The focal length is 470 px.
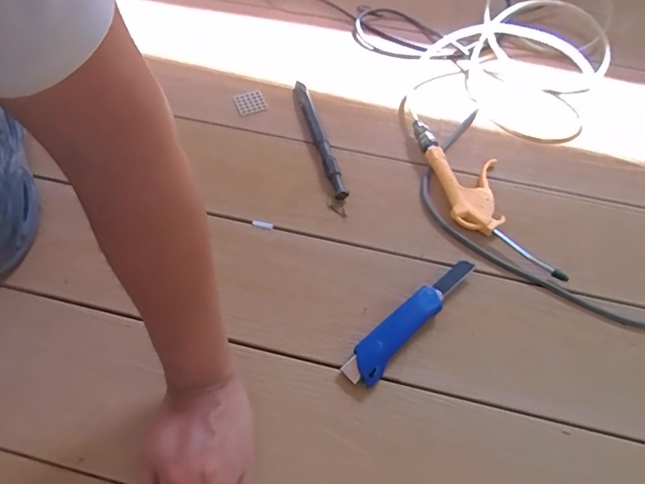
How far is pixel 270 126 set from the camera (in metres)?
0.675

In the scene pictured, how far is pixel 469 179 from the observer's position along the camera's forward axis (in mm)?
633

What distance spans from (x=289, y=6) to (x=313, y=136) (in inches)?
12.64

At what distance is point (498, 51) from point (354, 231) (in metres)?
0.411

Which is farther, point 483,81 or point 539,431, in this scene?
point 483,81

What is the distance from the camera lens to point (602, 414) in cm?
46.8

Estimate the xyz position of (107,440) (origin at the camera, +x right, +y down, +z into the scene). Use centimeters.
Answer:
(-20.4, 18.8, 44.5)

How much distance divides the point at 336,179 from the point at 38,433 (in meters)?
0.424

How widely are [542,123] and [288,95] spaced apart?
0.402 m

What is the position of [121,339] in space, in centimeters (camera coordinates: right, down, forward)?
(-21.1, 10.3, 49.3)

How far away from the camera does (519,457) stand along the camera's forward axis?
0.448 metres

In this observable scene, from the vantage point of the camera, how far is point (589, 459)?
44.8 cm

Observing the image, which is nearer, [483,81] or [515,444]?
[515,444]

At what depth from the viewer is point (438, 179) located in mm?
614

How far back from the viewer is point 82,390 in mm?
471

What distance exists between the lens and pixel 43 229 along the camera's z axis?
0.561 metres

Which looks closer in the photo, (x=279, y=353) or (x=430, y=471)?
(x=430, y=471)

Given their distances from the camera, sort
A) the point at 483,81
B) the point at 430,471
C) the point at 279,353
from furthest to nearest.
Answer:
the point at 483,81, the point at 279,353, the point at 430,471

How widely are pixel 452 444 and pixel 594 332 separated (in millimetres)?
209

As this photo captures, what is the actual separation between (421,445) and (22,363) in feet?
1.357

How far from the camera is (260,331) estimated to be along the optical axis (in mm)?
506

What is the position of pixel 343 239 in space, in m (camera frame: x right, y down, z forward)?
(0.025, -0.004, 0.572)

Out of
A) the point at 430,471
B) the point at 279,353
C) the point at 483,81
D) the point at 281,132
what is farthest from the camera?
the point at 483,81
